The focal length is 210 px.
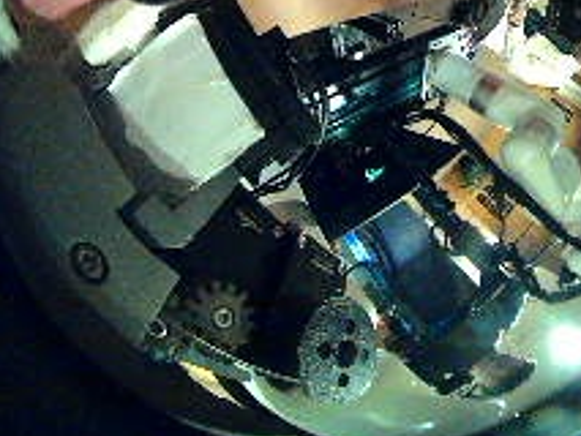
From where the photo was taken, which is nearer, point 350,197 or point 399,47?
point 399,47

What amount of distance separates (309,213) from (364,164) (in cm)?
25.7

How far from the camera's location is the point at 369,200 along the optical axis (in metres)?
0.417

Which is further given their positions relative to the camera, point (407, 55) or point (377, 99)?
point (377, 99)

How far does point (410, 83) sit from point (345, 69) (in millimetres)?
175

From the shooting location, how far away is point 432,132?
2.002 m

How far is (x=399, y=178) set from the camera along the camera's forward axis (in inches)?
15.80

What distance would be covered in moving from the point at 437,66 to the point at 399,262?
26.67 inches

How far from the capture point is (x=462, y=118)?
79.44 inches

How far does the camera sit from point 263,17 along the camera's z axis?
0.433ft

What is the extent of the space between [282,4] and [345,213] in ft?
1.245

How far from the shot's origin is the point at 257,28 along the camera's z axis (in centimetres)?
14.2

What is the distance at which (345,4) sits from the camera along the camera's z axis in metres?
0.126

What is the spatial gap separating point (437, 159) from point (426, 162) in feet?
0.080

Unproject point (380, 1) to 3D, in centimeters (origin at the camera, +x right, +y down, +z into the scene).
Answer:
(9.7, -23.1, 12.5)

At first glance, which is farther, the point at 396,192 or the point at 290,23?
the point at 396,192

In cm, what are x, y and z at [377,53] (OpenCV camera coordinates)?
(15.8, -28.7, 27.0)

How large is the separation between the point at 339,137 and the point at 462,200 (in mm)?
4708

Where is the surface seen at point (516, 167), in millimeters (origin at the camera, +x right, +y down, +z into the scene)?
(342, -18, 213)

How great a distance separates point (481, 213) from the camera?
137.87 inches

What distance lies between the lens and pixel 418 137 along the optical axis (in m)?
0.432
